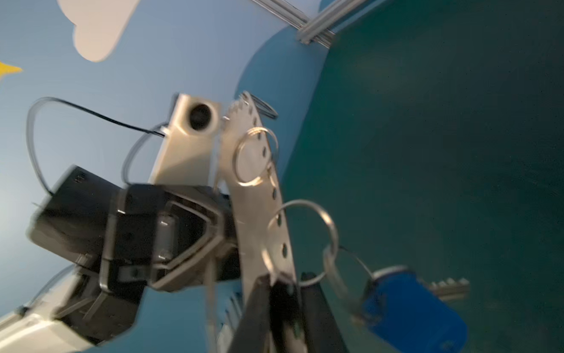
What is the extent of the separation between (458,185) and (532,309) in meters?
0.12

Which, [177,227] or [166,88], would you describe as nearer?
[177,227]

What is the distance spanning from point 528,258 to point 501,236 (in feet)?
0.08

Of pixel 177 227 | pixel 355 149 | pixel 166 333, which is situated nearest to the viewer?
pixel 177 227

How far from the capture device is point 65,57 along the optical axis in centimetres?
62.5

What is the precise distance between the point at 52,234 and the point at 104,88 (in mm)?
534

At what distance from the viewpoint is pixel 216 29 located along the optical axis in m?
0.73

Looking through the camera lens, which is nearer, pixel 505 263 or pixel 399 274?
pixel 399 274

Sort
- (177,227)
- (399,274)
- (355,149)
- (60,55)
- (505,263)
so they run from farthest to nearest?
(60,55) → (355,149) → (505,263) → (177,227) → (399,274)

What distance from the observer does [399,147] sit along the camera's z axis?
430mm

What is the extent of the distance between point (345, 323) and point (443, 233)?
187mm

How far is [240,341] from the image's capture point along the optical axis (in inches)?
2.90

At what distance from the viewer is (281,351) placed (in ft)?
0.32

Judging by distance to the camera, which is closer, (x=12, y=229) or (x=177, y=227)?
(x=177, y=227)

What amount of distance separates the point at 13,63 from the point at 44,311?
1.920 ft

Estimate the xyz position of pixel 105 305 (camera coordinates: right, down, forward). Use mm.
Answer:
(-154, 101, 272)

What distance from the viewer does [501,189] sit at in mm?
289

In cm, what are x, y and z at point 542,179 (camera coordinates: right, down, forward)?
(23.3, 0.1, 26.1)

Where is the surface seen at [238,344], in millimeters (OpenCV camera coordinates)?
(-10, 35, 73)

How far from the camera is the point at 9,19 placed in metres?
0.58

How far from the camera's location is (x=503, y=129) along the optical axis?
300 mm

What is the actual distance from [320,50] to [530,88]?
616mm

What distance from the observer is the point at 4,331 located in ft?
1.00
